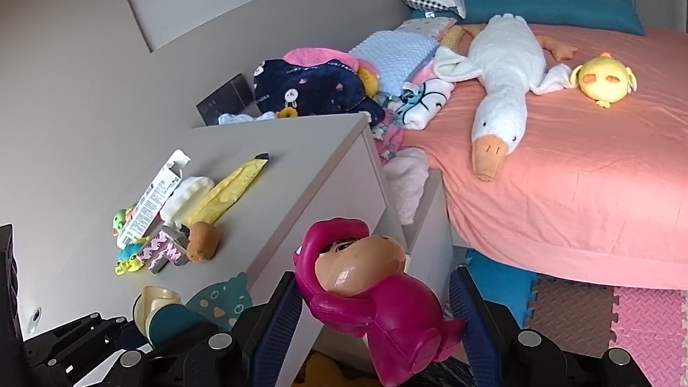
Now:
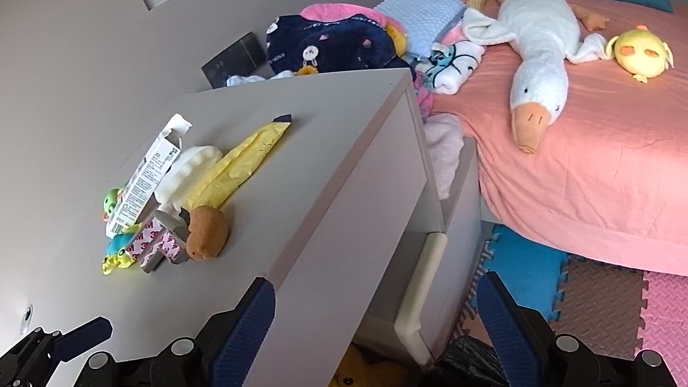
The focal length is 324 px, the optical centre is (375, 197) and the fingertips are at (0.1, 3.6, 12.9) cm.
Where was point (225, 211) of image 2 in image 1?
[217, 227]
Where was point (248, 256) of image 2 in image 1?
[232, 259]
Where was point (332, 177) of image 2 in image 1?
[296, 203]
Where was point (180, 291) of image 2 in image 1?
[181, 286]
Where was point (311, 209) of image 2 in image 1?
[279, 226]
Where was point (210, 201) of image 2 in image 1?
[205, 219]
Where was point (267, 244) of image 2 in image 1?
[246, 250]
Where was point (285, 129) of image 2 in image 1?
[263, 165]
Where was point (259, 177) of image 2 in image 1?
[242, 202]
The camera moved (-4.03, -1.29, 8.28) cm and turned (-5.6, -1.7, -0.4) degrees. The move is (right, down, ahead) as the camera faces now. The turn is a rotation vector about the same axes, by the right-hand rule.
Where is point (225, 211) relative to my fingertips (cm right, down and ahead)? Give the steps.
Match in image 1: (217, 227)
Lens distortion: too large to triangulate
Depth ≈ 27.2 cm
Right of the camera ≈ -13.6 cm
Down from the camera ≈ 1.3 cm
Offset = (right, down, depth) - fingertips = (-13.6, 1.3, 27.2) - (0.1, 3.6, 12.9) = (-13.7, -2.3, 14.3) cm
Between the fingers? no
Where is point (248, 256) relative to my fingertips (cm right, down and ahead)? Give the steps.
Match in image 1: (232, 259)
Lens distortion: too large to triangulate
Depth ≈ 22.9 cm
Right of the camera ≈ -9.6 cm
Down from the camera ≈ 4.5 cm
Offset = (right, down, depth) - fingertips = (-9.6, 4.5, 22.9) - (0.1, 3.6, 12.9) = (-9.7, 0.9, 10.0) cm
Between the fingers? no
